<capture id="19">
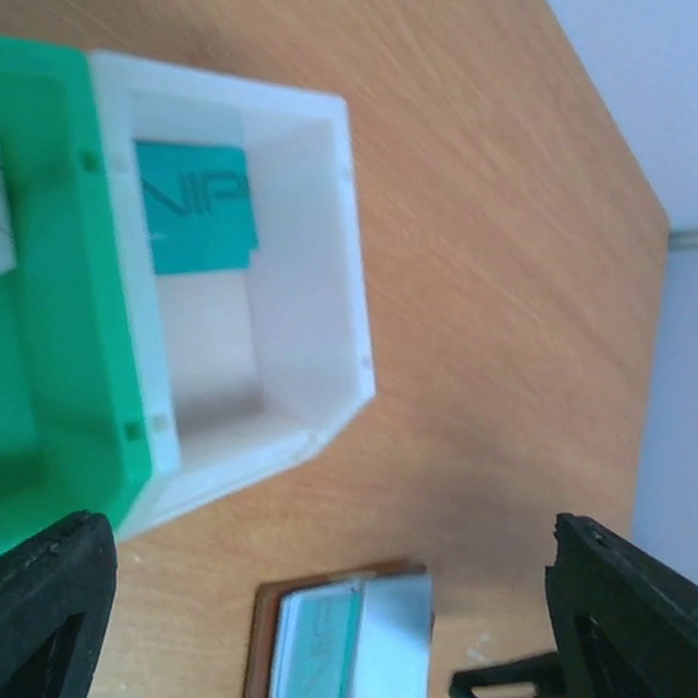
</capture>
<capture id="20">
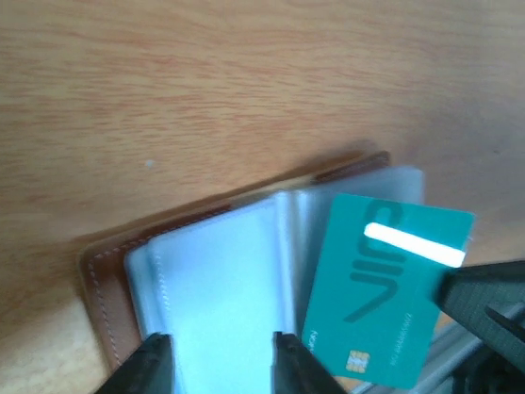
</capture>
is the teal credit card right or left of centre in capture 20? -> right
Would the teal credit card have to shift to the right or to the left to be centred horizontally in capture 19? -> right
